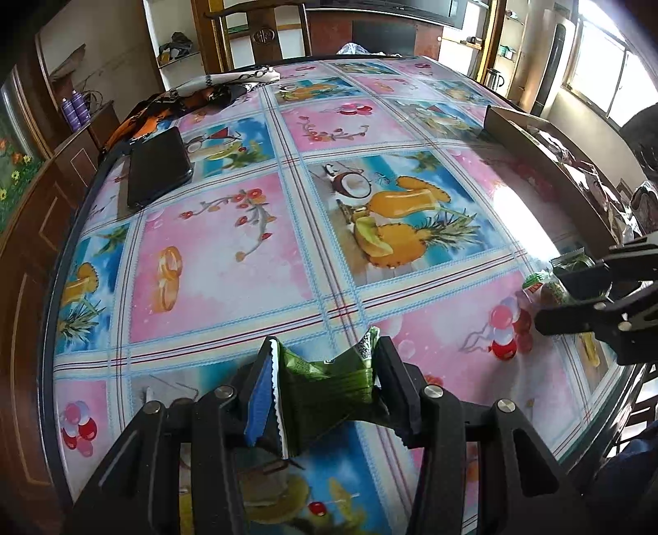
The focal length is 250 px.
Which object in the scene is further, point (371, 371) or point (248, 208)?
point (248, 208)

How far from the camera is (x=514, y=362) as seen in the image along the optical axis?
0.117 m

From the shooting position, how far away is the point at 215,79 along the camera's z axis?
0.941 ft

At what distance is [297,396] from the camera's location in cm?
9.4

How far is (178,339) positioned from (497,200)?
0.273m

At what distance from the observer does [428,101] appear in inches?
12.06

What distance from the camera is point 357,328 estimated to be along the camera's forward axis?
0.435 feet

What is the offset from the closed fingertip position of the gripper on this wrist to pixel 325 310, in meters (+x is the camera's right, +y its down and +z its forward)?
(-0.001, -0.016, 0.008)

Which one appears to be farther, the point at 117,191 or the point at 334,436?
the point at 117,191

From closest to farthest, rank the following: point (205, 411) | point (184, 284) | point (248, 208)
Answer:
point (205, 411)
point (184, 284)
point (248, 208)

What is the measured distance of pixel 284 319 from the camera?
136 mm

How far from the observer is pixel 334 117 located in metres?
0.256

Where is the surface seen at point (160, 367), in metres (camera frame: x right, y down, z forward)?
(-0.099, 0.053, 0.119)

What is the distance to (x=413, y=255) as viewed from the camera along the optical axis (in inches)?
6.16

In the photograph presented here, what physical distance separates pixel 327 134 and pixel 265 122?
0.085 metres

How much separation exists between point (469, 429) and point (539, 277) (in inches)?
5.43

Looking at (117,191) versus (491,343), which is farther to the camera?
(117,191)

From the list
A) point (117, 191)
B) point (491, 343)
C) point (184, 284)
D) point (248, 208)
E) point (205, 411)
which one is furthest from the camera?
point (117, 191)

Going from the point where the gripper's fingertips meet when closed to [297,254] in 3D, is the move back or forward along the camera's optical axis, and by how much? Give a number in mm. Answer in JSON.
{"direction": "forward", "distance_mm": 27}

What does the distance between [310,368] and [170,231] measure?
0.156 meters

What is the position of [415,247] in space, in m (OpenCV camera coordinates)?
(0.058, -0.020, 0.160)

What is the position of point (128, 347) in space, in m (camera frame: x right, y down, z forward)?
(-0.131, 0.046, 0.123)

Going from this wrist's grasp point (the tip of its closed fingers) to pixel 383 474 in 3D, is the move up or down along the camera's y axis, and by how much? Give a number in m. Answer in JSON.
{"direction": "down", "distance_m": 0.061}

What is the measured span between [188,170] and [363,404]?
9.43 inches

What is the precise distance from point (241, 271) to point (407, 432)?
0.420 feet

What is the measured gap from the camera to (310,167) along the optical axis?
0.203m

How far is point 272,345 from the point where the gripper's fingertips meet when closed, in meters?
0.035
